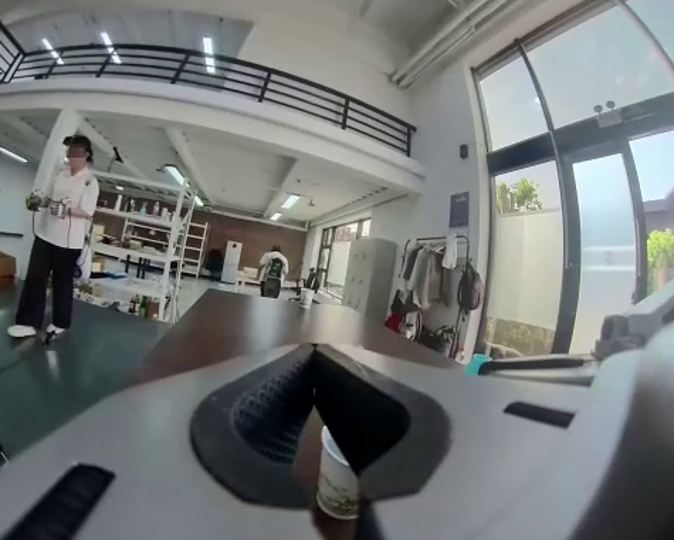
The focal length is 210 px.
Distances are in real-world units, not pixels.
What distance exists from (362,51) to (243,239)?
4659 millimetres

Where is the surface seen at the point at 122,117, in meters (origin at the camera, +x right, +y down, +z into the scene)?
(-2.542, -1.760, 1.398)

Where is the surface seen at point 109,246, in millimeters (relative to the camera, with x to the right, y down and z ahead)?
(-2536, -167, 1634)

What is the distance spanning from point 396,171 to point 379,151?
0.405m

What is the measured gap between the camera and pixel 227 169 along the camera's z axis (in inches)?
137.75

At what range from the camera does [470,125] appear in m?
2.284

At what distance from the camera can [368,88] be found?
2.849 meters

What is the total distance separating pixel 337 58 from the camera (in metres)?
2.575

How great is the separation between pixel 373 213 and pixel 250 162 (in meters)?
2.550

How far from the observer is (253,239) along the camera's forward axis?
4.841 meters

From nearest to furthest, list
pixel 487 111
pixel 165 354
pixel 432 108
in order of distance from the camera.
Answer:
pixel 165 354, pixel 487 111, pixel 432 108

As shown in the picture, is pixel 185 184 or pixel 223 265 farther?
pixel 223 265

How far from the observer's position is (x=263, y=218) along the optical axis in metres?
4.916

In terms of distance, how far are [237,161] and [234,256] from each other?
2.248m

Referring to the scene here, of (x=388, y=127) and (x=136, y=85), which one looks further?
(x=388, y=127)

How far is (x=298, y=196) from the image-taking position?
12.598ft

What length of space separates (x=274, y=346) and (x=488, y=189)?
118.23 inches

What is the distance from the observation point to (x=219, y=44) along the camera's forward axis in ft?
9.086

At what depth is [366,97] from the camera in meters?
2.846

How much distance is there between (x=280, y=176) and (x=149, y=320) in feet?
10.513

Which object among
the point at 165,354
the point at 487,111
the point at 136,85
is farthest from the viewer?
the point at 487,111

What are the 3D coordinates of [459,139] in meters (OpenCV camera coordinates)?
(1.738, -1.709, 2.463)

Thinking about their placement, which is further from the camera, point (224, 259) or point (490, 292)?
point (224, 259)
